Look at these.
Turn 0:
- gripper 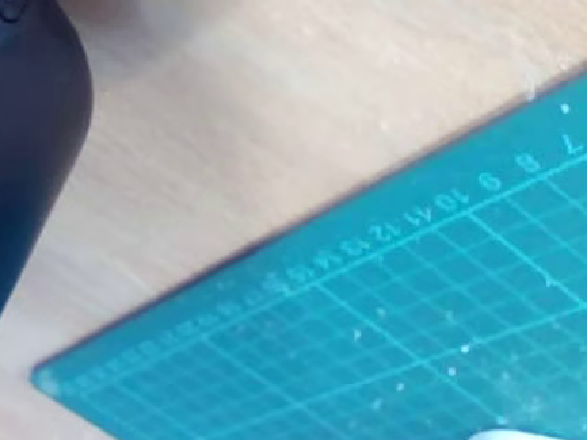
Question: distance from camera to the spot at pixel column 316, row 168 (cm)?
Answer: 34.8 centimetres.

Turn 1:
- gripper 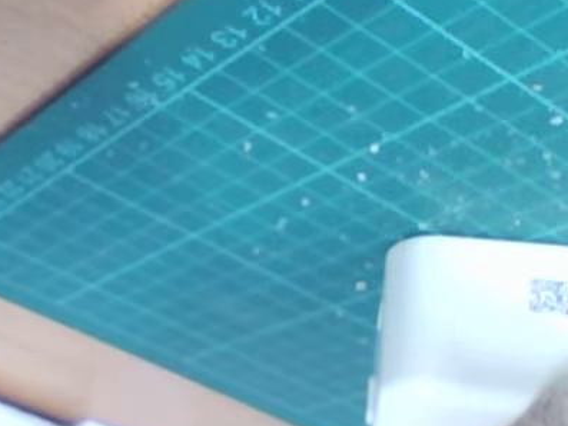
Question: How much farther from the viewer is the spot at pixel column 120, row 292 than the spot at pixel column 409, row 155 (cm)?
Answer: 11.4 centimetres.

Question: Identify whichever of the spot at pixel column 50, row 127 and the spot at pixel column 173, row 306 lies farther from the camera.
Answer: The spot at pixel column 173, row 306.

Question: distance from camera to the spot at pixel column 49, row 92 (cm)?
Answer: 33.4 centimetres.

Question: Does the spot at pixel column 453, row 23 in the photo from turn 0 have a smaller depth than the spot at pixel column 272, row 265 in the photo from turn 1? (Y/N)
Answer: Y.

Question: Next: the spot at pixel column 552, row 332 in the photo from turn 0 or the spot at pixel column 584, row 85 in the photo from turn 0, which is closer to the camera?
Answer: The spot at pixel column 584, row 85 in the photo from turn 0.

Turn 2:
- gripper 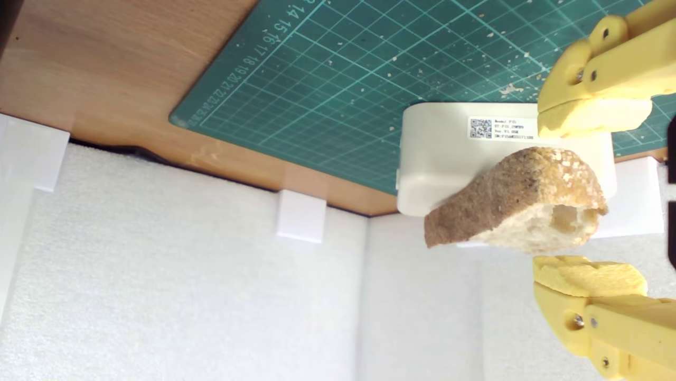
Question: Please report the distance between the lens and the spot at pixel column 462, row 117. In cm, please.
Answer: 26.9 centimetres.

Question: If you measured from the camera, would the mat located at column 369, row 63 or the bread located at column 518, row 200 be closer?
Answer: The bread.

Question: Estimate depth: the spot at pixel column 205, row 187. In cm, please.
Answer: 49.9 centimetres.

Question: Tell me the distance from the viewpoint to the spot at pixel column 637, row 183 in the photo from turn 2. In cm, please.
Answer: 33.2 centimetres.

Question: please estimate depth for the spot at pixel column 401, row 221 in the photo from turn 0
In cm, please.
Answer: 35.5 centimetres.

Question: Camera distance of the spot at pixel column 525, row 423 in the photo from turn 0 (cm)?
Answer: 42.7 centimetres.

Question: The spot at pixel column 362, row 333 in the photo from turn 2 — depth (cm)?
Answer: 58.5 centimetres.

